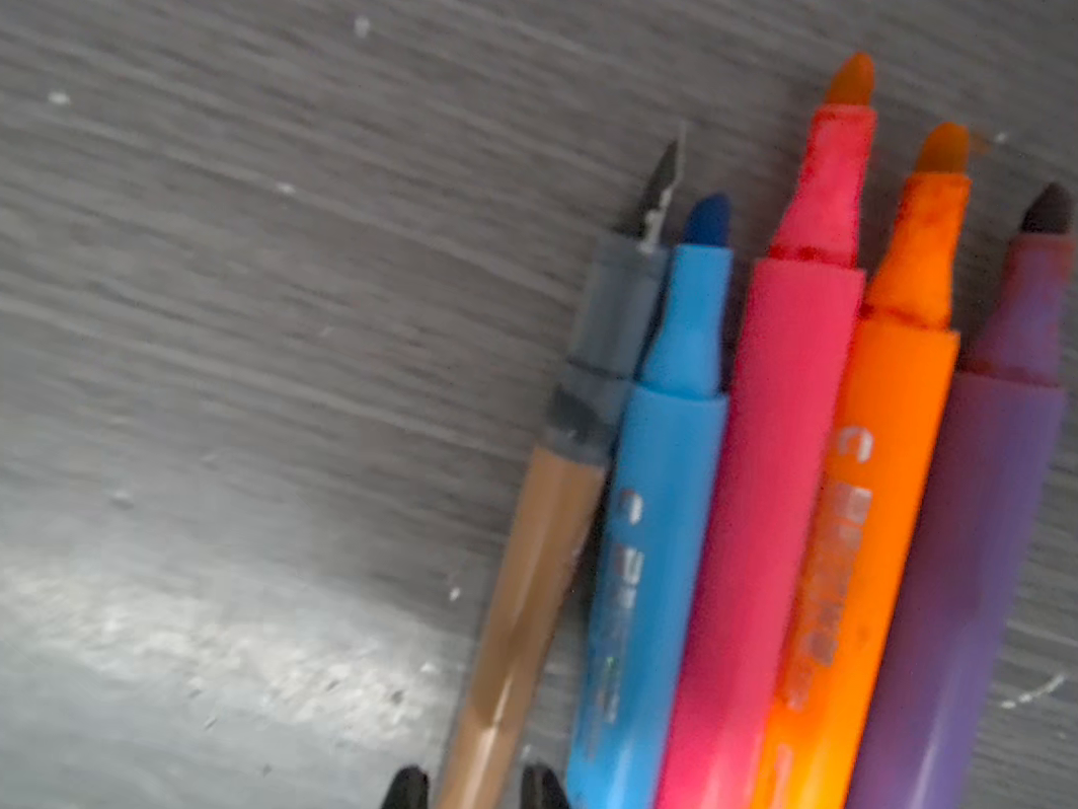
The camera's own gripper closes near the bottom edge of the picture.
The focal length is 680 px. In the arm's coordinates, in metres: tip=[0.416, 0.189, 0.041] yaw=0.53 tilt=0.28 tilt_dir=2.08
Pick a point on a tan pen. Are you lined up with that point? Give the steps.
Tan pen: at (528, 578)
Spot straight below the gripper: (494, 725)
Error right in the picture ≈ 0.006 m
Error up in the picture ≈ 0.023 m
Picture right, in the arm's axes = (cos(yaw), sin(yaw)) = (cos(0.53), sin(0.53)) = (0.863, 0.506)
Picture up, in the arm's axes = (-sin(yaw), cos(yaw)) = (-0.506, 0.863)
Move = error right · picture right + error up · picture up = 0.006 · (0.863, 0.506) + 0.023 · (-0.506, 0.863) = (-0.006, 0.023) m
Target = tip + move = (0.416, 0.189) + (-0.006, 0.023) = (0.410, 0.212) m
Length of the move = √((-0.006)² + 0.023²) = 0.024 m
Lined up (within 0.02 m)? 0.024 ≥ 0.02, so no
